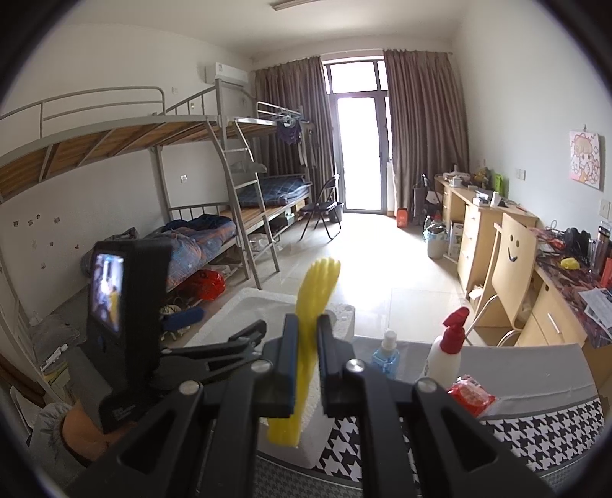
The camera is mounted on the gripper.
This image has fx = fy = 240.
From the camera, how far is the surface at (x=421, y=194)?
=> roughly 2.755 meters
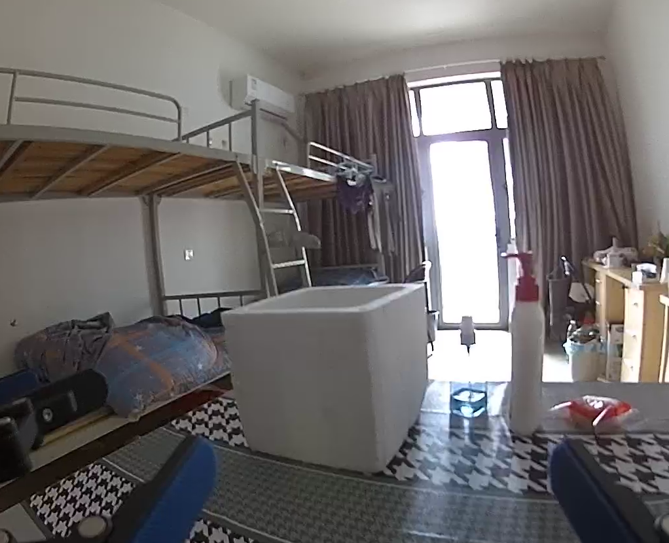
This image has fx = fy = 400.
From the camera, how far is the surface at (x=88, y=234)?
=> roughly 2.215 meters
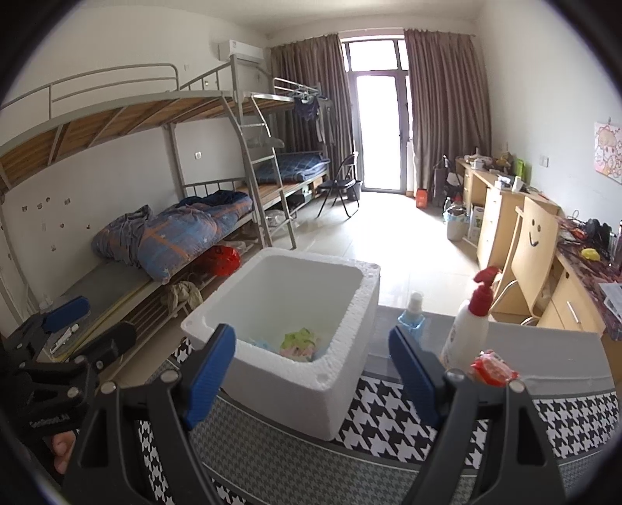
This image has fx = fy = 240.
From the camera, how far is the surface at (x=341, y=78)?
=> roughly 2.745 meters
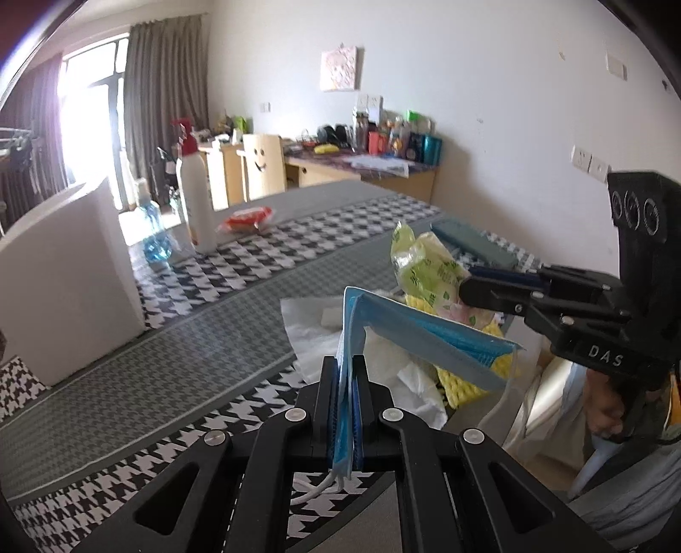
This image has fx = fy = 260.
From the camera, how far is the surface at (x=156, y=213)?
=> roughly 0.301 meters
